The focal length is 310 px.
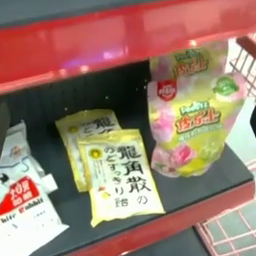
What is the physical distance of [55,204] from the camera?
566 mm

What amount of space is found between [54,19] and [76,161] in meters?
0.43

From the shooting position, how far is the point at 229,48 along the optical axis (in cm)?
66.3

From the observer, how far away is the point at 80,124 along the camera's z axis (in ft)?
2.21

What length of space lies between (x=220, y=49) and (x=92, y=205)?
0.40m

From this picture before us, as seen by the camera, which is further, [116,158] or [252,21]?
[116,158]

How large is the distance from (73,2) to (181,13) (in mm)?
84

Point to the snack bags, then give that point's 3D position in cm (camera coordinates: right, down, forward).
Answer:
(119, 170), at (-1.7, 8.0, 59.5)

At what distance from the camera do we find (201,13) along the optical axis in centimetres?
25.3

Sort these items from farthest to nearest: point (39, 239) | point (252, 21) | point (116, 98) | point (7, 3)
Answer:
point (116, 98) → point (39, 239) → point (252, 21) → point (7, 3)

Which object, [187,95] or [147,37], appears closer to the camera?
[147,37]

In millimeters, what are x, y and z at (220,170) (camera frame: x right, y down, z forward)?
(185, 85, 644)

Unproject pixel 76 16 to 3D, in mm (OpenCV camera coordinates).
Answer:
(-36, -77, 217)

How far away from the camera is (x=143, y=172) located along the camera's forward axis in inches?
23.65

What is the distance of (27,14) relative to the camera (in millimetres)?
208

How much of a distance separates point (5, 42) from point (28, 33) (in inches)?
0.65

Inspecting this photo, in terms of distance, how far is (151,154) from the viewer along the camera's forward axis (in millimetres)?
645

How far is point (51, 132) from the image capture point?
2.230 ft
